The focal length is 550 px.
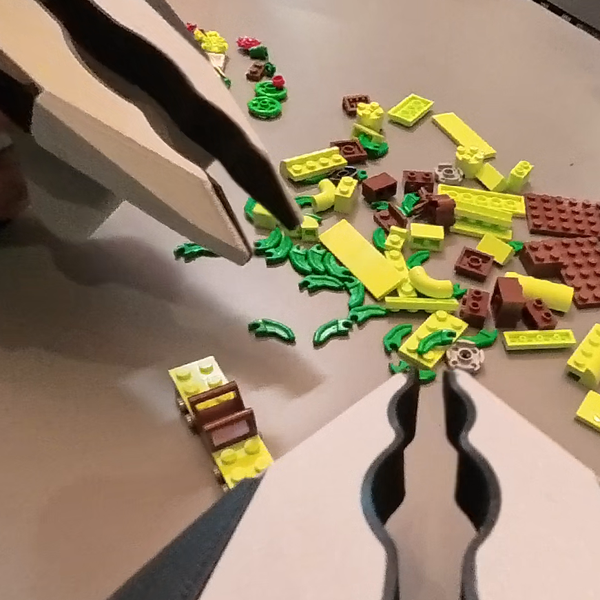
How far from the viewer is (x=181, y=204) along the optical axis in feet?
0.630

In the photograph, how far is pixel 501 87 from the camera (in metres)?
0.408

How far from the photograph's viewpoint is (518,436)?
0.096m

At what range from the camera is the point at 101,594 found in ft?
0.538

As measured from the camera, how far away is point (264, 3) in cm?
48.7

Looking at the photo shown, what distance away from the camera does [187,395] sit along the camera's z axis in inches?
8.07

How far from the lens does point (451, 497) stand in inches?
7.01
